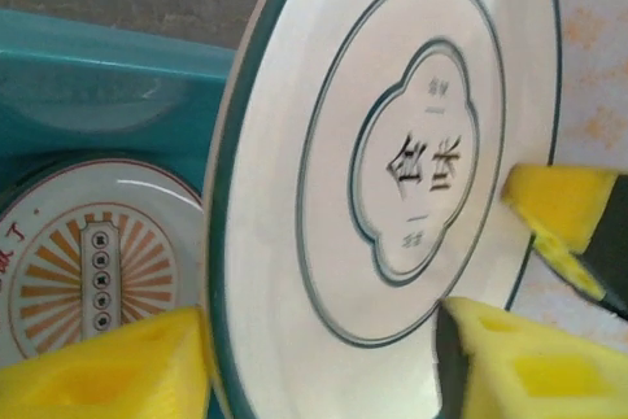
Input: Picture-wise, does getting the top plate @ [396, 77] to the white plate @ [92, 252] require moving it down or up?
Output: Down
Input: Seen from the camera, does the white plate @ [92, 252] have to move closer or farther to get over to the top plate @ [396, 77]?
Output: Closer
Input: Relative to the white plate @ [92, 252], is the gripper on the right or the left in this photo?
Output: Right
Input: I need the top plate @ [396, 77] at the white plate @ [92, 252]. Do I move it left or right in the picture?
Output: Left
